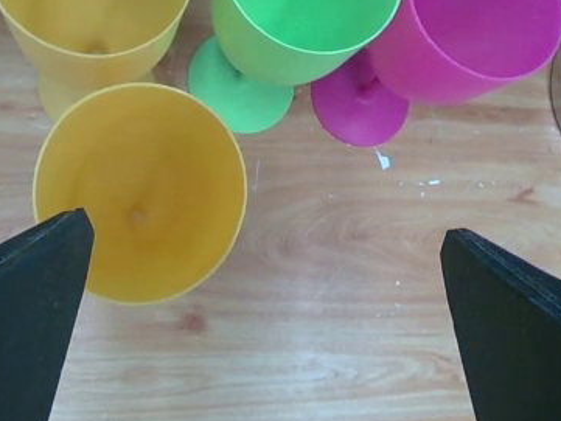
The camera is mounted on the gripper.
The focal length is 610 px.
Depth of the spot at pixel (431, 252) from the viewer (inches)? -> Estimated at 17.3 in.
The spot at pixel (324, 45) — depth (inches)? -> Its depth is about 13.0 in.
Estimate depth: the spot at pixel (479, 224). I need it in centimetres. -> About 45.2 cm.
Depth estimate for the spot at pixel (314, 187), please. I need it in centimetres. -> 42.3 cm.
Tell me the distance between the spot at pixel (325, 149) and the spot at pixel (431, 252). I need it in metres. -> About 0.105 m.
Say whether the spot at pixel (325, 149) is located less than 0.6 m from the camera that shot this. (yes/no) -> yes
